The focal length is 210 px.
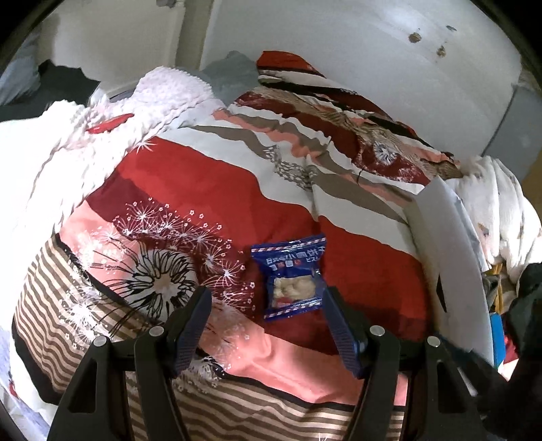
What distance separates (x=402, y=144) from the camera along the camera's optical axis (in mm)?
596

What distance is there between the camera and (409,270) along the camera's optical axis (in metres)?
0.258

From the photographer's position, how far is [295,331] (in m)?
0.201

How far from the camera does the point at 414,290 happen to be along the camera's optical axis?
242mm

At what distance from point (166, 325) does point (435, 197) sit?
37.2 centimetres

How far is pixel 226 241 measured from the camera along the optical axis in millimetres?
228

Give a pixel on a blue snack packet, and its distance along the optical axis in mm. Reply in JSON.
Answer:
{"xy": [291, 276], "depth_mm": 198}

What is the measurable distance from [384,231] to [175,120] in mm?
437

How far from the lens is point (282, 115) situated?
463 millimetres

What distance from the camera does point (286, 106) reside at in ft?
1.640

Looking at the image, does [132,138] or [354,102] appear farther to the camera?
[354,102]

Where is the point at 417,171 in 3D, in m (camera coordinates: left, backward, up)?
(-0.401, -0.430, 0.174)

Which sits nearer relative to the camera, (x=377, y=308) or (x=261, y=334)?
(x=261, y=334)

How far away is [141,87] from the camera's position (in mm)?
365

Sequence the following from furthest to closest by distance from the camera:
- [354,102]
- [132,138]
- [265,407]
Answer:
[354,102]
[132,138]
[265,407]

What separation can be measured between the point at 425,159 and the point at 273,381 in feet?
3.059

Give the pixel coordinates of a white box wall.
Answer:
(451, 271)

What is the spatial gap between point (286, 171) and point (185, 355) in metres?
0.329

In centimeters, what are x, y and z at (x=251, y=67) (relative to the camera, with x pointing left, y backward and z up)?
(7.4, -74.1, 79.4)
